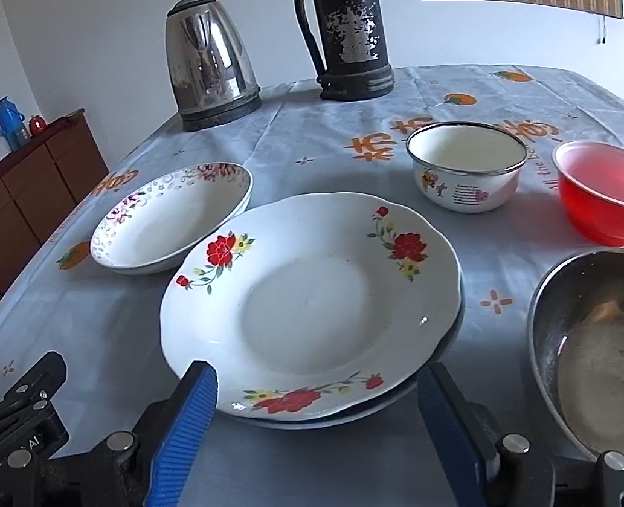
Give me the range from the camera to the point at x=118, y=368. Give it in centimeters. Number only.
23.2
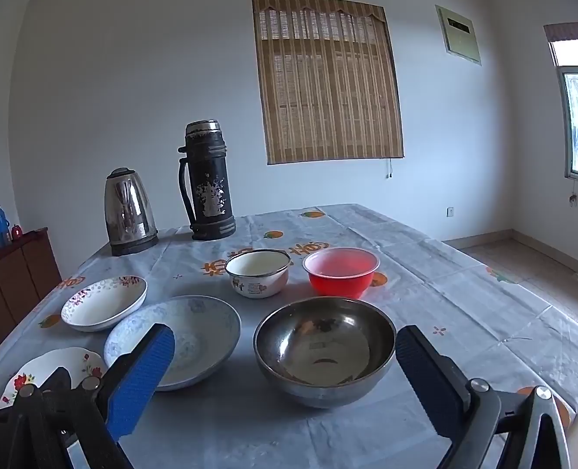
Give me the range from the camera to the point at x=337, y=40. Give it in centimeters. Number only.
180.0
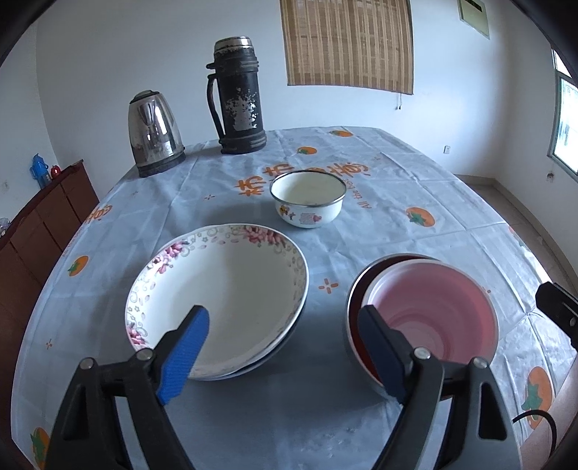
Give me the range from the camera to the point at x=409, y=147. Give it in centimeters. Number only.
61.2
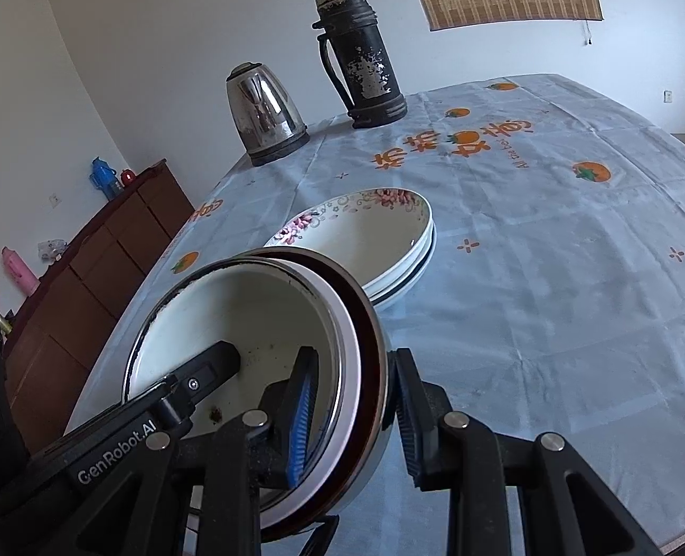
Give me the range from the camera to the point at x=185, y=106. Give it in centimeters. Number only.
190.4
